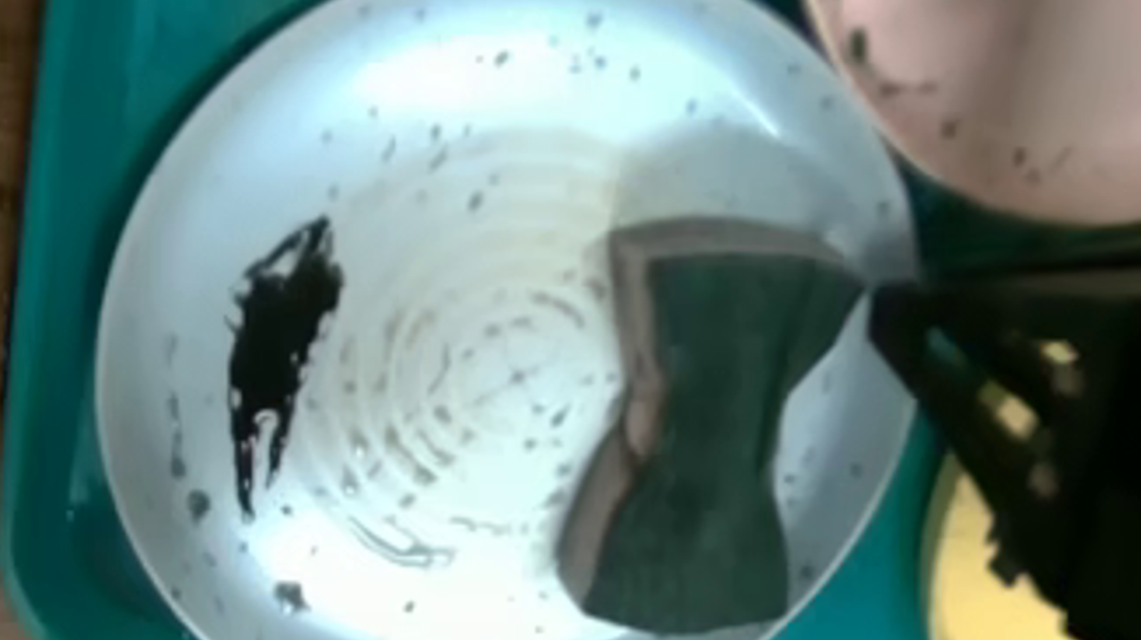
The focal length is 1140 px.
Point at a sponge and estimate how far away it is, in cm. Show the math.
Pixel: (712, 414)
Edges: (672, 633), (741, 220)
Span in the image = √((741 − 672)² + (633 − 220)²) = 419 px
Real span ≈ 9.6 cm
Depth = focal length × real span / span in the image = 1140 × 9.6 / 419 = 26.1 cm
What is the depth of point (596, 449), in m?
0.280
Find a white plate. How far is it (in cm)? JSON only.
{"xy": [1034, 15], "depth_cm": 25.8}
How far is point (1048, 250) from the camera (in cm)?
28.6
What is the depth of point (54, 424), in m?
0.244
